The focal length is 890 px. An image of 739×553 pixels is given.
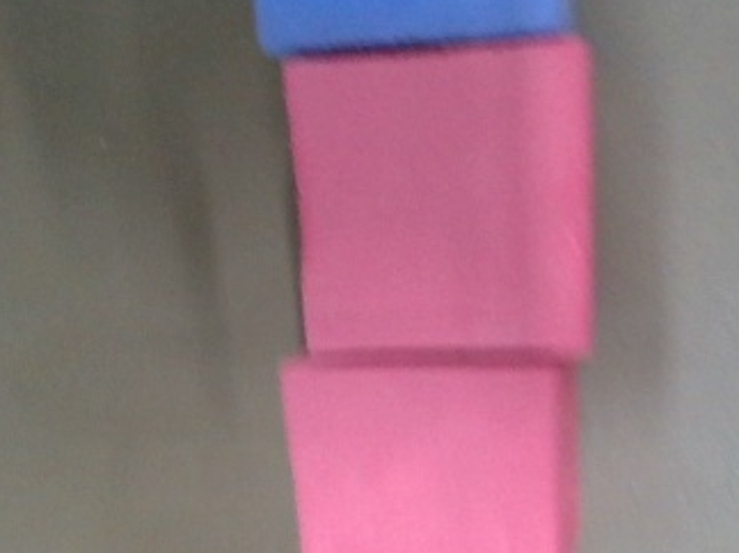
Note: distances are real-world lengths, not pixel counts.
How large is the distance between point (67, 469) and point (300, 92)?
0.505 ft

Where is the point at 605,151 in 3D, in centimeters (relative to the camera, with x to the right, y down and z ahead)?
(5.8, -3.1, 21.8)

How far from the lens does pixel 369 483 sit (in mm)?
181

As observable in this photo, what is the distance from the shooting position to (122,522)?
267 mm

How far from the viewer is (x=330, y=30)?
0.539 ft

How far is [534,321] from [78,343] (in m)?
0.147

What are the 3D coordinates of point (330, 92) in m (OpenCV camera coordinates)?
(-0.007, -0.033, 0.170)

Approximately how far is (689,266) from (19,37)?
18.4 centimetres

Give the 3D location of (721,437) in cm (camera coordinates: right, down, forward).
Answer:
(9.2, 4.2, 22.0)

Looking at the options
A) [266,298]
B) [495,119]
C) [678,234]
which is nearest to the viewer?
[495,119]

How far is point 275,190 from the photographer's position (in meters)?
0.240

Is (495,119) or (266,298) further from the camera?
(266,298)

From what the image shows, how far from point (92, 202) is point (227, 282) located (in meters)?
0.043

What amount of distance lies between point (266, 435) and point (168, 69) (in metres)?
0.100

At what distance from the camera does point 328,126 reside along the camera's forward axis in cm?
17.2

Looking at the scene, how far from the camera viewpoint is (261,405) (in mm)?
251

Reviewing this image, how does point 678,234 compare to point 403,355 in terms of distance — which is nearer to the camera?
point 403,355

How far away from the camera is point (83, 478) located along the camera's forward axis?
0.269 meters

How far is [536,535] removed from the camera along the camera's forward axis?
174 millimetres

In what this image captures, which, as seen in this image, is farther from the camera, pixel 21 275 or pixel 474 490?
pixel 21 275

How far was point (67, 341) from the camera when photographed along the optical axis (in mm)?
263

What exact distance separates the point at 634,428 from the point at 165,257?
0.134 meters

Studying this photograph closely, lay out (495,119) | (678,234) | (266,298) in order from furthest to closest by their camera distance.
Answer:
1. (266,298)
2. (678,234)
3. (495,119)
